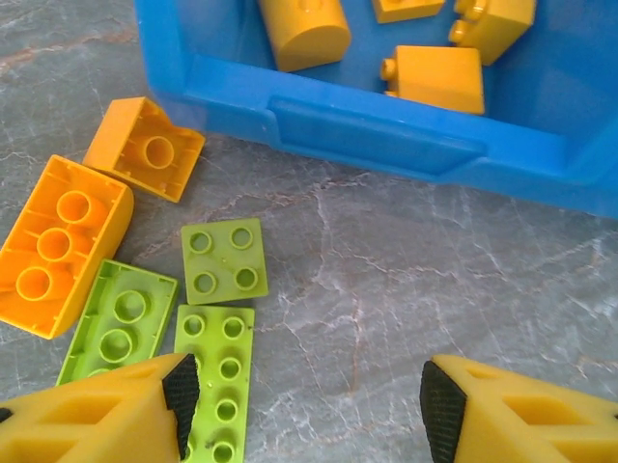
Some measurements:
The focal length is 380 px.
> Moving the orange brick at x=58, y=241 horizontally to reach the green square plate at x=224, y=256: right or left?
Right.
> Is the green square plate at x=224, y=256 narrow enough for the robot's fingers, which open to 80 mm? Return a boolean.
True
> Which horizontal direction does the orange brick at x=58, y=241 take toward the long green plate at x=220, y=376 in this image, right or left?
Right.
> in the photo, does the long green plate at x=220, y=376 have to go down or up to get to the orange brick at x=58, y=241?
Up.
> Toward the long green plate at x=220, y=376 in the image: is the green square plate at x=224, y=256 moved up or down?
Down.
